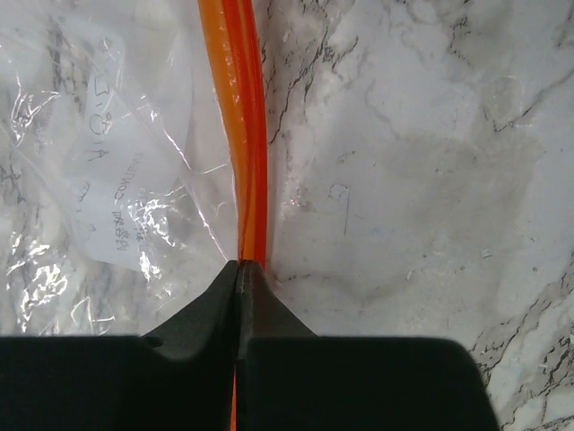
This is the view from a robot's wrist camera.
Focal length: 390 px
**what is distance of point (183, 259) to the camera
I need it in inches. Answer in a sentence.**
The estimated depth of point (183, 259) from the camera is 6.9 in.

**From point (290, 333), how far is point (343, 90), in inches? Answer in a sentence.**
Measured in 3D, the distance from point (290, 333) to point (343, 90) is 4.0 in.

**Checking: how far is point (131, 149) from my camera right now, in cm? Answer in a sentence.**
From where the picture was taken, point (131, 149) is about 17.1 cm away.

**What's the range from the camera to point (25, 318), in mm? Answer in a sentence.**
In this image, the depth of point (25, 318) is roughly 199 mm.

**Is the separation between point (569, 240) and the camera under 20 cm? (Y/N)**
Y

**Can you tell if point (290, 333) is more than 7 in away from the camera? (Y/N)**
N

